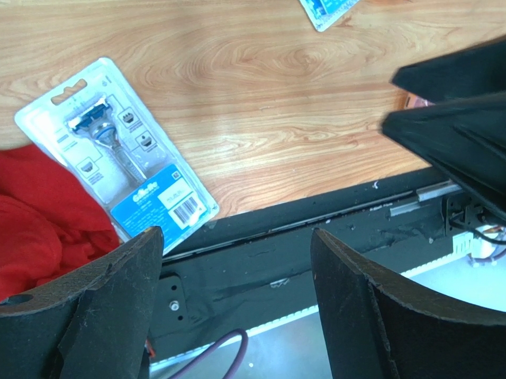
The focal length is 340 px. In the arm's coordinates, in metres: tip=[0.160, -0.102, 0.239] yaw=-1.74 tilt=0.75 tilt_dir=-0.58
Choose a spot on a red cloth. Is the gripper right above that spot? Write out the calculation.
Red cloth: at (2, 223)
Going straight down, the gripper lands at: (163, 170)
Gap right in the image: about -0.140 m
Gap up in the image: about -0.039 m
Image right, in the arm's axes = (cos(yaw), sin(yaw)) = (cos(-1.74), sin(-1.74)) = (-0.168, -0.986)
Image up, in the arm's axes = (-sin(yaw), cos(yaw)) = (0.986, -0.168)
Move = gap right * image right + gap up * image up = -0.140 * (-0.168, -0.986) + (-0.039) * (0.986, -0.168) = (-0.015, 0.145) m
Goal = tip + move = (0.160, -0.102) + (-0.015, 0.145) = (0.145, 0.043) m
Length of the move = sqrt((-0.015)^2 + 0.145^2) = 0.146 m
Lined up (within 0.02 m)? 0.146 >= 0.02, so no
